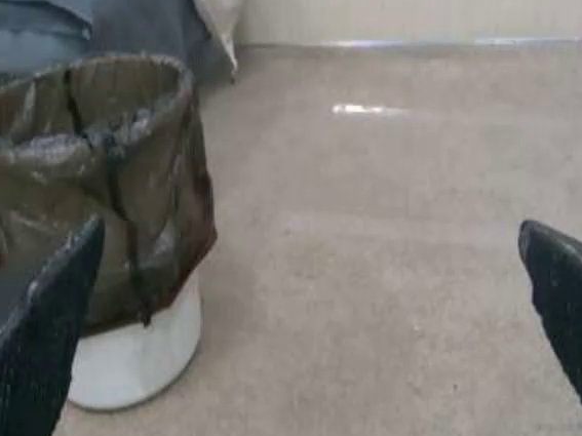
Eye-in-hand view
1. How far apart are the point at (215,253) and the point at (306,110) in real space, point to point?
About 47.7 centimeters.
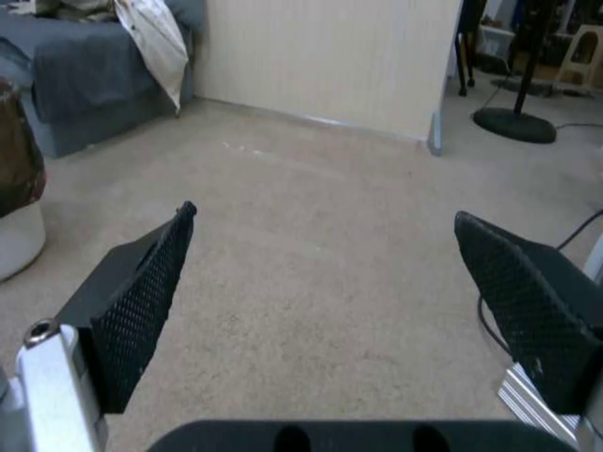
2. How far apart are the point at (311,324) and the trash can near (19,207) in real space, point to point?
About 56.1 centimeters.
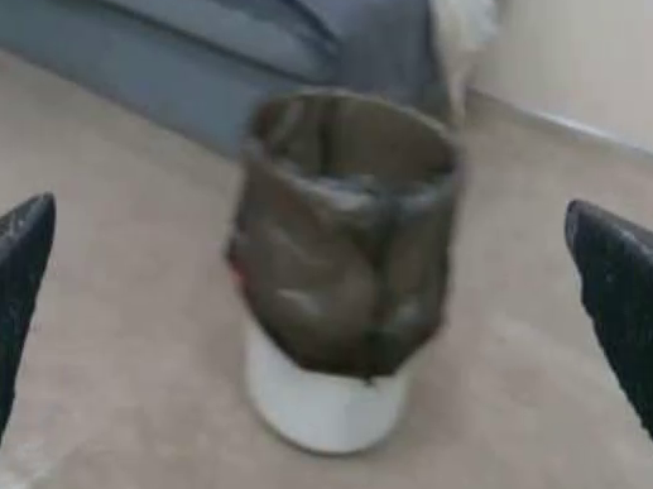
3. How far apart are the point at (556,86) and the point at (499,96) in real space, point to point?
About 13.4 centimeters.
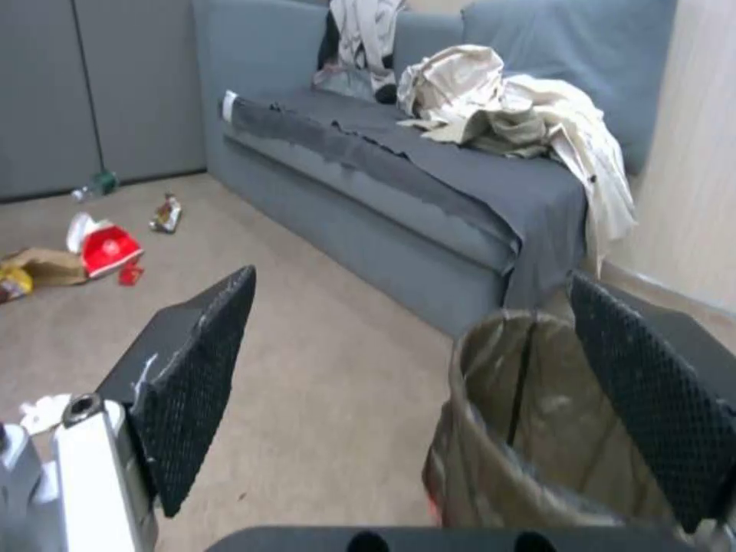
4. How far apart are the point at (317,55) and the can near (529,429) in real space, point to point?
About 153.3 centimeters.
